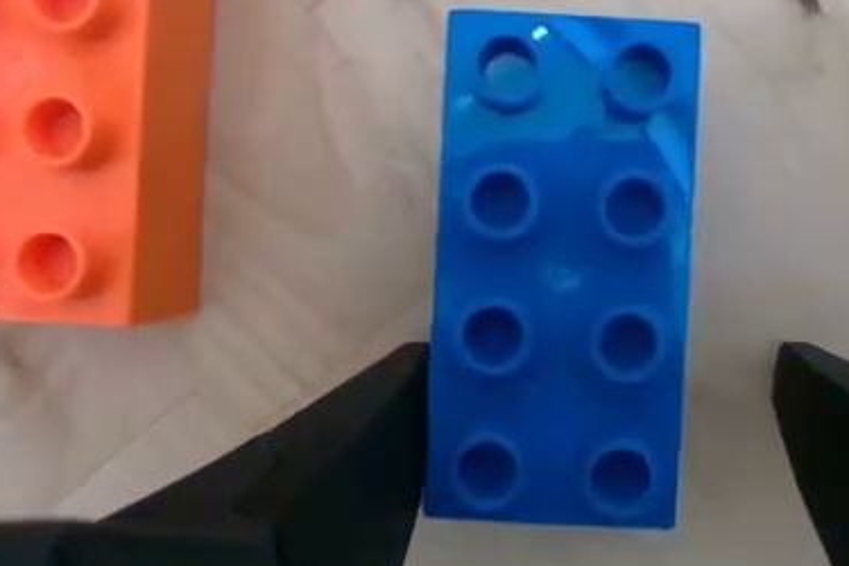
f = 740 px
the blue block at pixel column 564, row 266 grip opening: 28 millimeters.
physical length of the blue block at pixel column 564, row 266: 54 millimeters.
lens-to-orange block at pixel column 44, row 84 distance: 85 millimeters.
